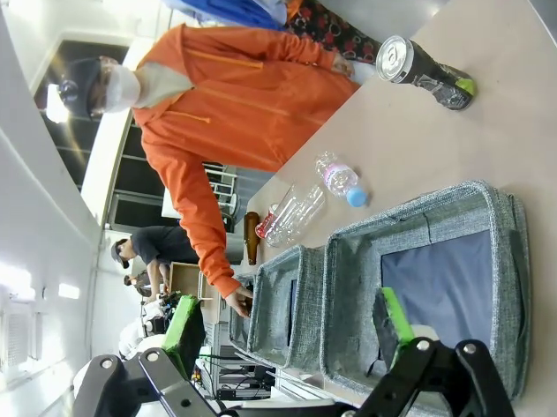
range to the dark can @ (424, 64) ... 298 mm
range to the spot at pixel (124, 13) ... 3623 mm
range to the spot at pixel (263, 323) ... 748 mm
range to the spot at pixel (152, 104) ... 781 mm
